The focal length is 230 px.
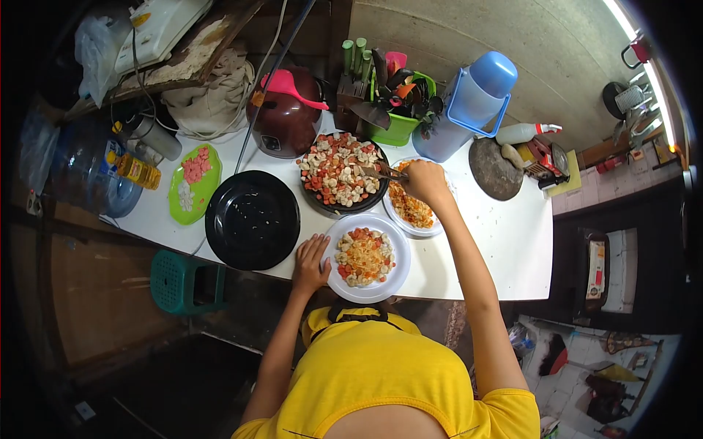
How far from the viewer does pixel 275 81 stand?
0.403m

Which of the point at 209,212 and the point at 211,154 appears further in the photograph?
the point at 211,154

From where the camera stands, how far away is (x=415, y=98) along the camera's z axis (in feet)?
1.468

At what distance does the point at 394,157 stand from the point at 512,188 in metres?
0.414

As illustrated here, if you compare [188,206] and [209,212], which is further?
[188,206]

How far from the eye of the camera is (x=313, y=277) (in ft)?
1.614

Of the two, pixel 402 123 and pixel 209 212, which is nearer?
pixel 209 212

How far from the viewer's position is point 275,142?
0.480 metres

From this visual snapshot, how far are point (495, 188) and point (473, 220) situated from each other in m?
0.138

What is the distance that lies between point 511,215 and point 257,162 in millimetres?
838

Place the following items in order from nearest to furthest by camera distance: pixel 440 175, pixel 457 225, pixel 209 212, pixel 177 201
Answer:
1. pixel 457 225
2. pixel 440 175
3. pixel 209 212
4. pixel 177 201

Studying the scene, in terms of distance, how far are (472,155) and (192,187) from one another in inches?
34.64

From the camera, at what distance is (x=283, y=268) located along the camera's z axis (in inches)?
20.96

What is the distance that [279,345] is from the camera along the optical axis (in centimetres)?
36.1

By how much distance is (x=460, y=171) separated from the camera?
0.647 metres

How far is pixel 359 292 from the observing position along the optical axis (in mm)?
528

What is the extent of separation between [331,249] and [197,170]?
45.6 cm

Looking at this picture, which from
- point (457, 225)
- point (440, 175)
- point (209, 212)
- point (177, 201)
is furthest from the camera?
point (177, 201)

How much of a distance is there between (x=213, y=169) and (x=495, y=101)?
73.9cm

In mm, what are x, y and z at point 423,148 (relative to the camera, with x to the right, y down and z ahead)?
(197, -217, 604)

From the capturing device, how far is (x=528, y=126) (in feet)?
1.559

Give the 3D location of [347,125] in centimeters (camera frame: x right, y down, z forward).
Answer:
(-2.1, -27.5, 59.3)

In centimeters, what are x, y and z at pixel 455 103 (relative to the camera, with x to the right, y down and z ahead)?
(20.8, -24.8, 38.6)
